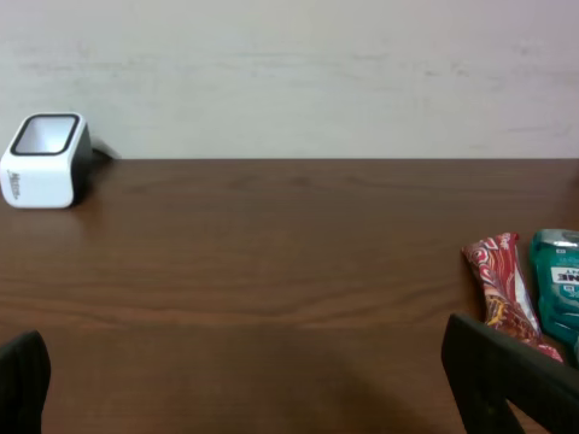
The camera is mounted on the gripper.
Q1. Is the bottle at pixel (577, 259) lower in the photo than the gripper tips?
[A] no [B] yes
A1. [A] no

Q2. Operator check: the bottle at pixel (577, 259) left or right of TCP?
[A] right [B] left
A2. [A] right

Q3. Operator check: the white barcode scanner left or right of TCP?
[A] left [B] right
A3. [A] left

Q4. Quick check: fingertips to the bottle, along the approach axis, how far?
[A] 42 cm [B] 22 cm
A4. [B] 22 cm

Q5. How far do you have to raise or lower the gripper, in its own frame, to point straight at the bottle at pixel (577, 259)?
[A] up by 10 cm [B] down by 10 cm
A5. [B] down by 10 cm

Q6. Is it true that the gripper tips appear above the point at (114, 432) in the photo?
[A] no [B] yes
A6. [B] yes

